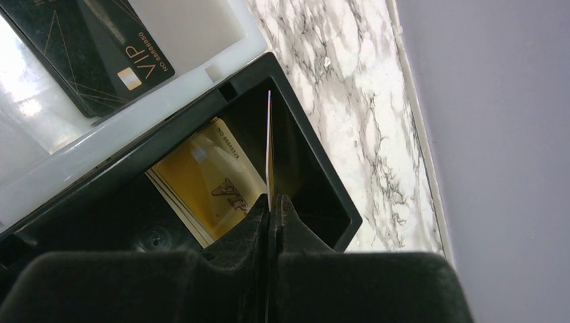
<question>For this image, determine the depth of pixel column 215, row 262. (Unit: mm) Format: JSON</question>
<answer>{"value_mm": 68}</answer>
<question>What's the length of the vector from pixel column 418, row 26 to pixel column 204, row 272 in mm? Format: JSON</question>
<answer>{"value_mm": 443}</answer>
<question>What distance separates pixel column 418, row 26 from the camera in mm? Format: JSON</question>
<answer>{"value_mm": 387}</answer>
